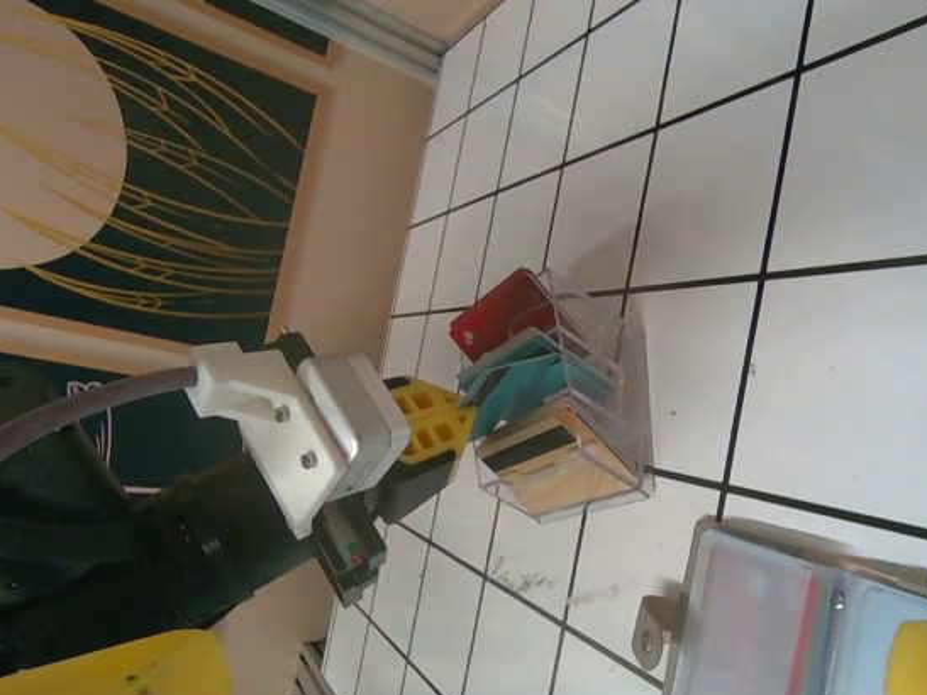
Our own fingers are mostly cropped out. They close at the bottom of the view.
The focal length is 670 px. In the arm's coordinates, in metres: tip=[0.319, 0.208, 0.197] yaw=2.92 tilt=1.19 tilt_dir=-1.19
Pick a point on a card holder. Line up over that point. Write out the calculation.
Card holder: pixel (810, 670)
Where the gripper would land: right of the picture
Gap right in the picture: about -0.083 m
Gap up in the picture: about 0.004 m
Picture right, in the arm's axes = (cos(yaw), sin(yaw)) = (cos(2.92), sin(2.92)) = (-0.976, 0.220)
Picture up, in the arm's axes = (-sin(yaw), cos(yaw)) = (-0.220, -0.976)
Move = gap right * picture right + gap up * picture up = -0.083 * (-0.976, 0.220) + 0.004 * (-0.220, -0.976) = (0.080, -0.022) m
New position = tip + move = (0.319, 0.208) + (0.080, -0.022) = (0.399, 0.186) m
Length of the move = sqrt(0.080^2 + (-0.022)^2) = 0.083 m
Already lined up (within 0.02 m)? 0.083 >= 0.02, so no
